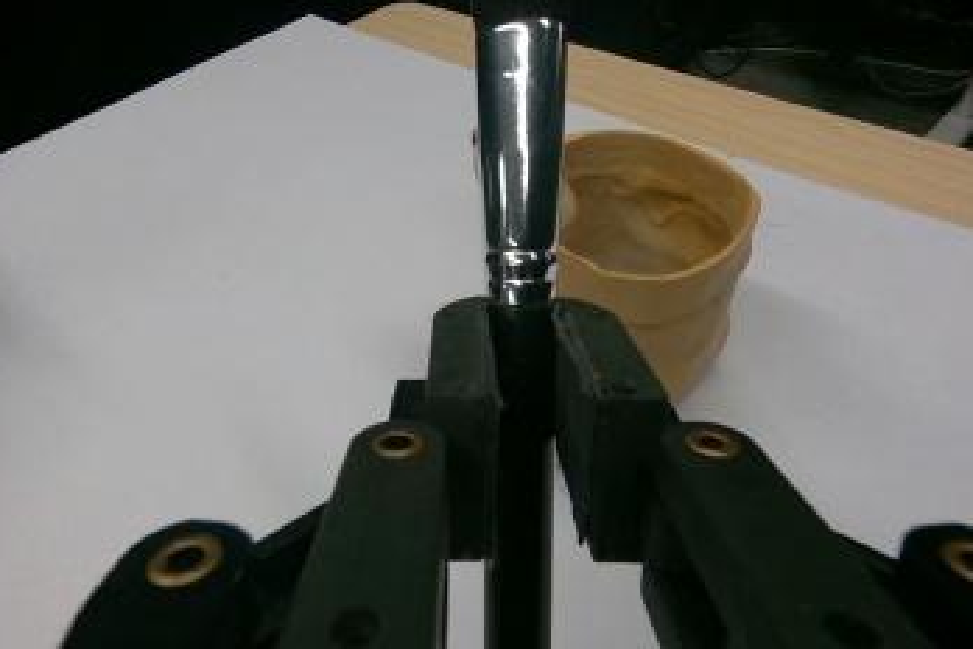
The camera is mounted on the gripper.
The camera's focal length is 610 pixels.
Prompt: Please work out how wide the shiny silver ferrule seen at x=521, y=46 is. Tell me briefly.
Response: The shiny silver ferrule seen at x=521, y=46: about 11 millimeters.

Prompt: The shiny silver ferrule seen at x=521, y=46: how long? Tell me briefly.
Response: My estimate is 39 millimeters.

